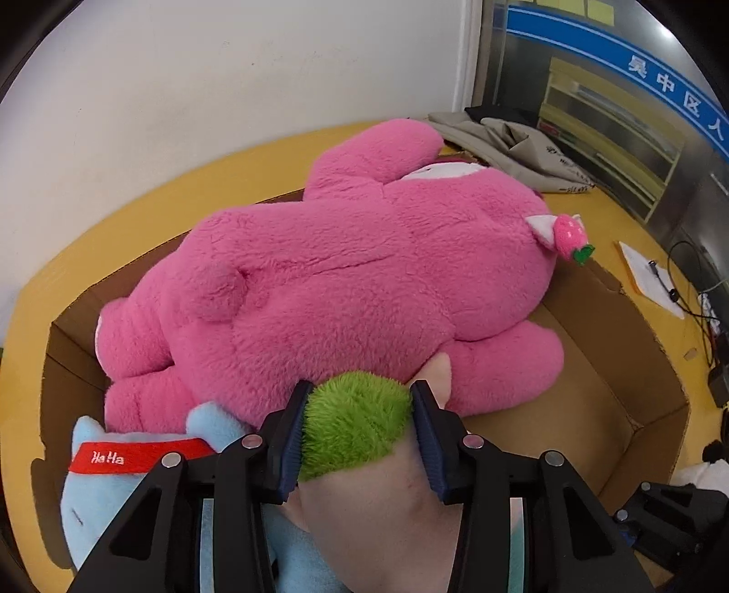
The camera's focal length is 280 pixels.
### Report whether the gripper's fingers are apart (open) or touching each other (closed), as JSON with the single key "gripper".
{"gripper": "open"}

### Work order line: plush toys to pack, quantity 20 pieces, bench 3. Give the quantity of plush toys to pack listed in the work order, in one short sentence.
The work order lists 20 pieces.

### At what distance from the camera does pixel (233, 171) appear? A rough figure will do.
42 centimetres

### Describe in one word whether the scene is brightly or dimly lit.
Bright

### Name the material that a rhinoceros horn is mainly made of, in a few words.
Keratin, as in fingernails

### The big pink plush at (346, 273) closer than 6.1 centimetres to the lens?
no

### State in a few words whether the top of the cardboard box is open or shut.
Open at the top

